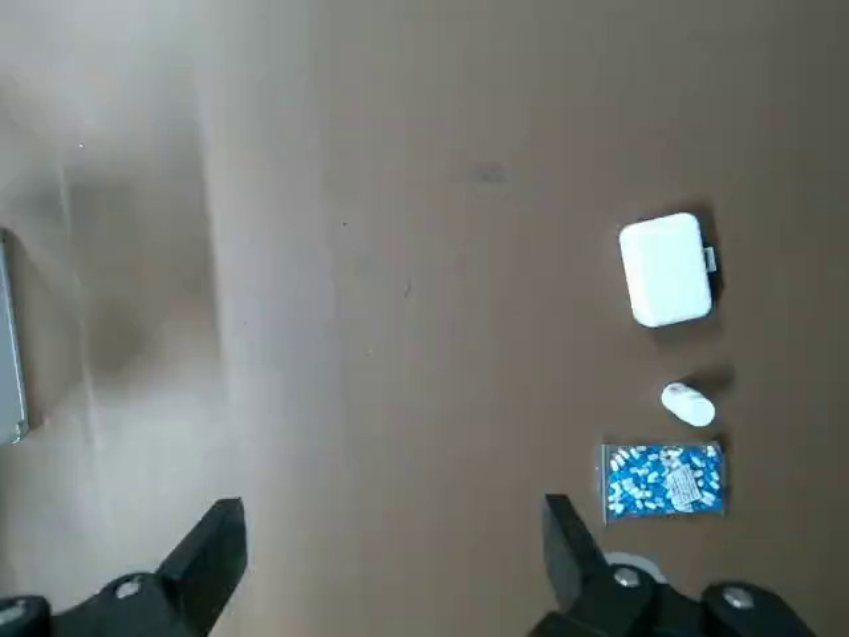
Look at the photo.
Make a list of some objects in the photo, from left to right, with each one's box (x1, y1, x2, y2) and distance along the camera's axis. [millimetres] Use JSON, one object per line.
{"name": "grey metal object", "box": [0, 230, 28, 445], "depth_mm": 573}
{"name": "blue and white packet", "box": [602, 443, 726, 523], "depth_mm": 568}
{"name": "white plastic box", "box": [620, 212, 712, 328], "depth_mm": 517}
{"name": "white round object", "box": [661, 382, 716, 427], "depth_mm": 521}

